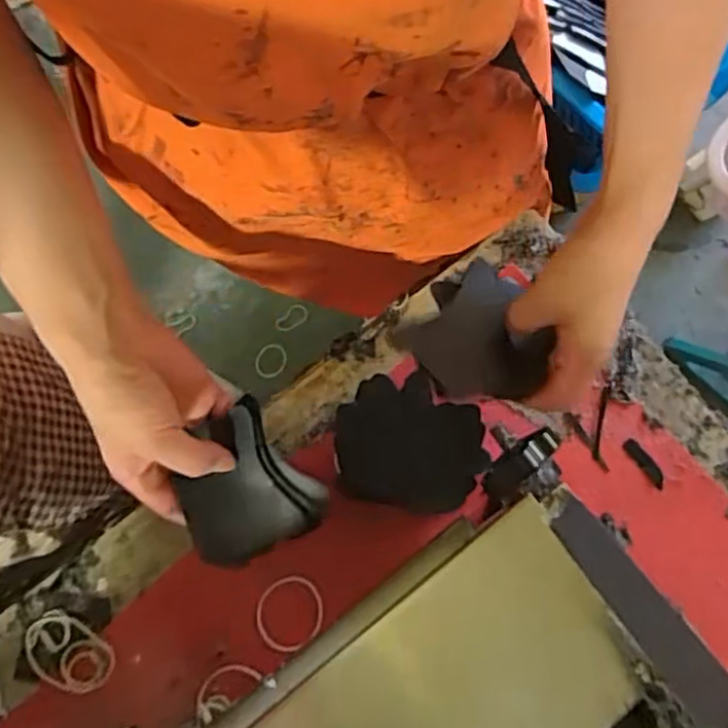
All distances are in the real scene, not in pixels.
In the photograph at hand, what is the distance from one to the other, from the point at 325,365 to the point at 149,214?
168 millimetres

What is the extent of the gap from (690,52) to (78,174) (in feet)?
1.124

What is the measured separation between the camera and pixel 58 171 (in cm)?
40.3

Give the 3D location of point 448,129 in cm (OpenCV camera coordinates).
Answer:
(5.3, -14.4, 40.4)

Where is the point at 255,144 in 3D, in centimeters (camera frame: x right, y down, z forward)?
(-5.8, -12.6, 39.4)

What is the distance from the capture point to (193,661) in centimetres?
55.1

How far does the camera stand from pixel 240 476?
478mm

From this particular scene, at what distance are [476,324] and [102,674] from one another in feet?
1.151

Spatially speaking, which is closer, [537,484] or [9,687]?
[537,484]

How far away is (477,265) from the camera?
47.2 centimetres

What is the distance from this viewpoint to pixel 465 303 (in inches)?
18.11

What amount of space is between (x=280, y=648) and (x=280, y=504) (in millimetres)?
123

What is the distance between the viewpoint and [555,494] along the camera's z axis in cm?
34.9

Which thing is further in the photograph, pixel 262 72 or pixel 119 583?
pixel 119 583

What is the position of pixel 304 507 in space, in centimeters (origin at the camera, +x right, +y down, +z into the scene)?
(-3.1, 8.2, 47.3)

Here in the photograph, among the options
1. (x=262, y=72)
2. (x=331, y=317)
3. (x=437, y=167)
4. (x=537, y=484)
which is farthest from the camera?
(x=331, y=317)

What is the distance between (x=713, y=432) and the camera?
1.689 feet

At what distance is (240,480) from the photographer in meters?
0.478

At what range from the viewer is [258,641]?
0.542 meters

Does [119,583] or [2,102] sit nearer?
[2,102]

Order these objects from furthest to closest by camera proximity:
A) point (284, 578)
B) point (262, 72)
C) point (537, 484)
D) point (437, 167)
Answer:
point (284, 578)
point (437, 167)
point (537, 484)
point (262, 72)

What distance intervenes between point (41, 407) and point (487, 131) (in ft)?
1.216

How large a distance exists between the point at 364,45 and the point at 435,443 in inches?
13.14
